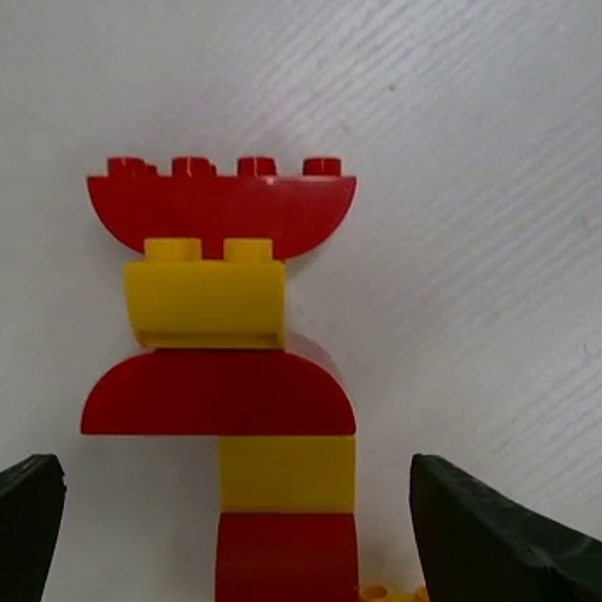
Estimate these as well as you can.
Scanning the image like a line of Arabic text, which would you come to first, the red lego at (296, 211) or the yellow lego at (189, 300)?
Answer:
the red lego
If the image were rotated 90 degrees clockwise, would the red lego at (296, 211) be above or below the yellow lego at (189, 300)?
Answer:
below
